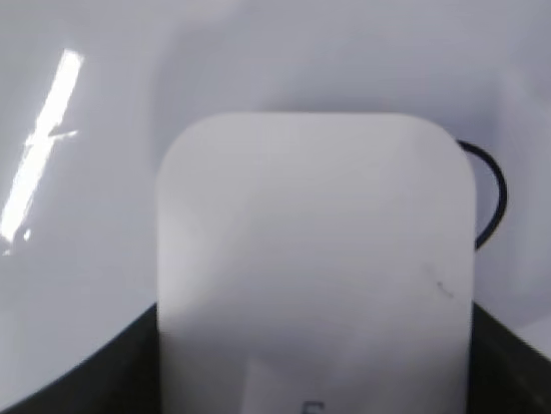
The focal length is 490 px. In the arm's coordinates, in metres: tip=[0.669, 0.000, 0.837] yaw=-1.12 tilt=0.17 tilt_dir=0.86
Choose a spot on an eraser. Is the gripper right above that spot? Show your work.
Eraser: pixel (315, 261)
Going straight down, the gripper lands at: (312, 325)
Gap right in the picture ≈ 0.001 m
Gap up in the picture ≈ 0.024 m
Picture right, in the arm's axes = (cos(yaw), sin(yaw)) = (cos(-1.12), sin(-1.12)) = (0.436, -0.900)
Picture up, in the arm's axes = (-sin(yaw), cos(yaw)) = (0.900, 0.436)
Move = gap right × picture right + gap up × picture up = 0.001 × (0.436, -0.900) + 0.024 × (0.900, 0.436) = (0.022, 0.010) m
Target = tip + move = (0.669, 0.000) + (0.022, 0.010) = (0.691, 0.010) m
Length of the move = √(0.022² + 0.010²) = 0.024 m
Lined up (within 0.02 m)? 0.024 ≥ 0.02, so no
